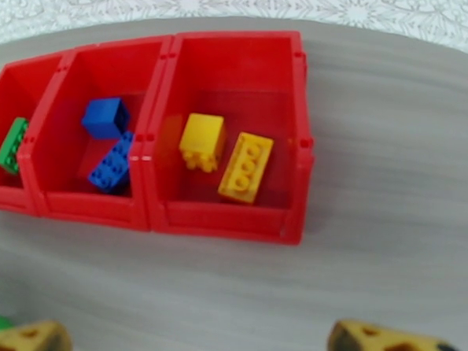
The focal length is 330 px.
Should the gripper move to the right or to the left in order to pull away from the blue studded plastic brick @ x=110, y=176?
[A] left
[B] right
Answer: B
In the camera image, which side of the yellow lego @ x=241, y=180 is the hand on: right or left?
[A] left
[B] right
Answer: A
